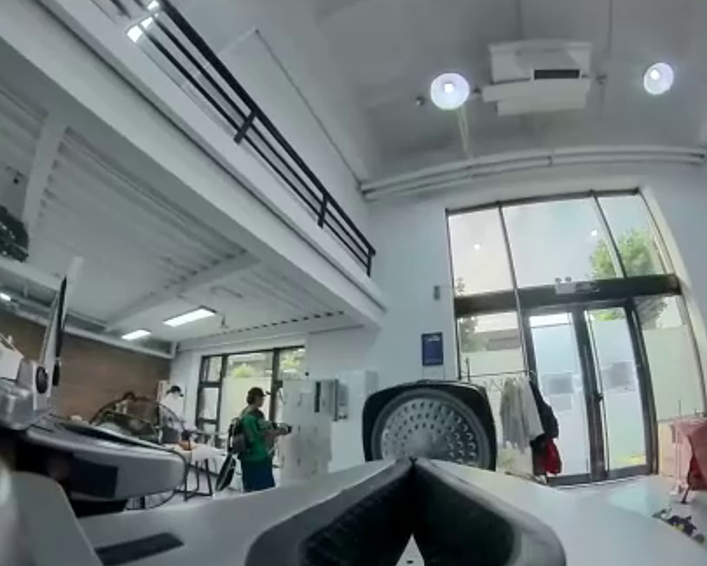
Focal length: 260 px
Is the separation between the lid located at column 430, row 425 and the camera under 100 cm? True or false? true
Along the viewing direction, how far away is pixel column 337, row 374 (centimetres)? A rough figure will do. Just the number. 372
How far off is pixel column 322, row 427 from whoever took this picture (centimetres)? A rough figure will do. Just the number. 303
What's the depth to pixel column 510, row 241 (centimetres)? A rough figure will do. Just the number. 356
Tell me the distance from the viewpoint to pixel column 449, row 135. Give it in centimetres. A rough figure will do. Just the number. 432
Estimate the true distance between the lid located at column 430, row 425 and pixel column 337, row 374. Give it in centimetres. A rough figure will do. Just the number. 350
